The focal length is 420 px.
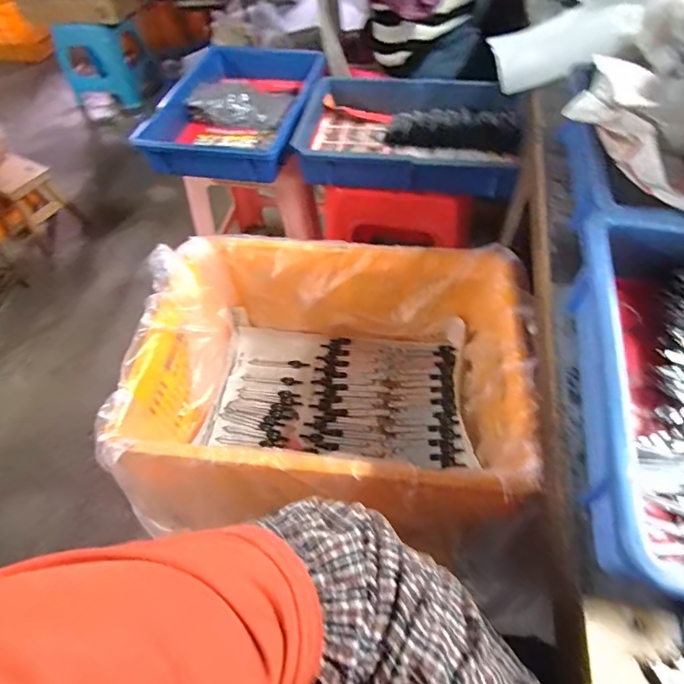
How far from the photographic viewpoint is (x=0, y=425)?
1.046m

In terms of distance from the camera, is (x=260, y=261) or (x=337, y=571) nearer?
(x=337, y=571)

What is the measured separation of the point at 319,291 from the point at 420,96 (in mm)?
527

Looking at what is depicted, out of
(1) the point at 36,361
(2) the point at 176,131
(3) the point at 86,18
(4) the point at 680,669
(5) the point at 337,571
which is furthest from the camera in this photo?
(3) the point at 86,18

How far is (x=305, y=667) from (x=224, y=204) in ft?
4.239

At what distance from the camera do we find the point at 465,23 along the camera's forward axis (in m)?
1.002

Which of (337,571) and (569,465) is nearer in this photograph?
(337,571)

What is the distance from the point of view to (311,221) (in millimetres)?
977

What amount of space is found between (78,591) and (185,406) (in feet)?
1.579

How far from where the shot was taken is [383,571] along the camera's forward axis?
0.800 feet

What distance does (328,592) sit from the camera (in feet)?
0.723

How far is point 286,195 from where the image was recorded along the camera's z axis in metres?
0.937

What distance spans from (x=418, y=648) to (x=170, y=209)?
5.547ft

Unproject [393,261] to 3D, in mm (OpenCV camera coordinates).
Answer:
(79, -122, 640)

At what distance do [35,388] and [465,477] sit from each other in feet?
3.770

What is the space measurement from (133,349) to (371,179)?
50.7 cm

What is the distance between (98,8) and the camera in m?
1.709

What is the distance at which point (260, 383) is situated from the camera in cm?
78.4

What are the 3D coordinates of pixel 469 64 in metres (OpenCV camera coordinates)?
(0.322, -0.703, 1.065)

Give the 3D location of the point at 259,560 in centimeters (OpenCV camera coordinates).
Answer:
(-4.2, 11.0, 21.2)

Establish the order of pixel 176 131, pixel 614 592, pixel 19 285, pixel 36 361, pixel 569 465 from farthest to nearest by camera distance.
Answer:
pixel 19 285 → pixel 36 361 → pixel 176 131 → pixel 569 465 → pixel 614 592

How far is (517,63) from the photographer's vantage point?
2.233ft

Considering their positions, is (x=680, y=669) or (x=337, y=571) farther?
(x=680, y=669)
